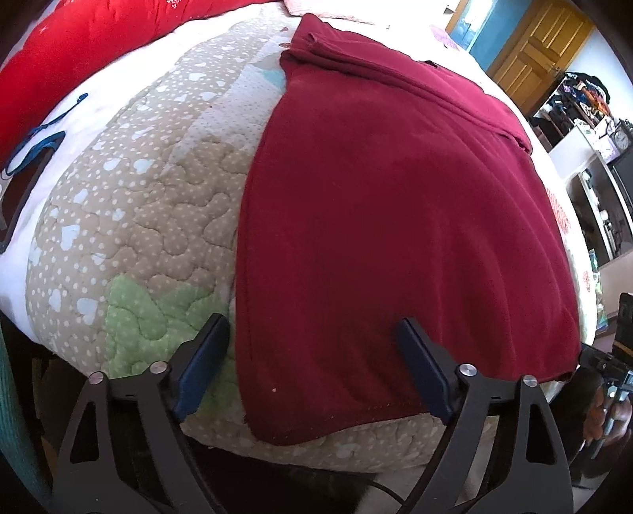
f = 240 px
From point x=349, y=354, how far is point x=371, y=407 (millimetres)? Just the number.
30
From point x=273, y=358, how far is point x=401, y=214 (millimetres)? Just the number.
101
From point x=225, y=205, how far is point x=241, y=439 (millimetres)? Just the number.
123
